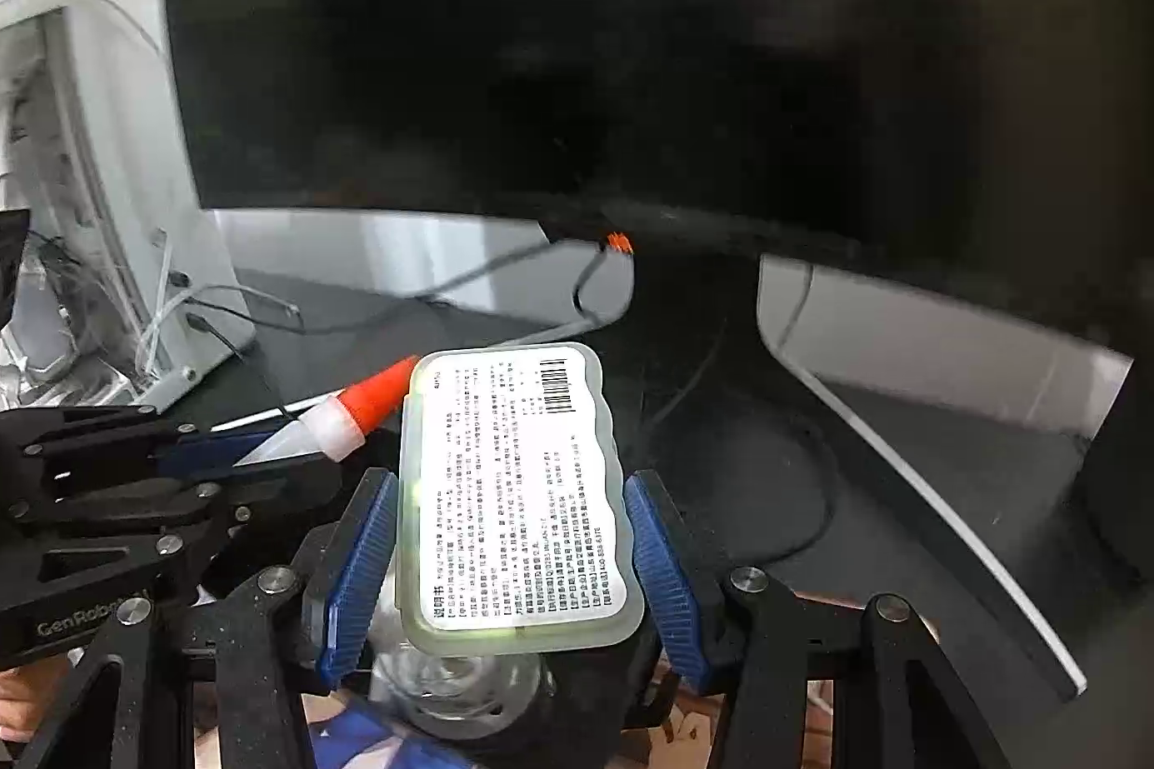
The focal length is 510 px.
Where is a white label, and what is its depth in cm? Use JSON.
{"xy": [517, 528], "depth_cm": 10.5}
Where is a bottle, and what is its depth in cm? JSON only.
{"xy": [332, 426], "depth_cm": 16.7}
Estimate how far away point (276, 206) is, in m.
0.265
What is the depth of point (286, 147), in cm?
23.6
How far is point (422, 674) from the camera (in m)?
0.143
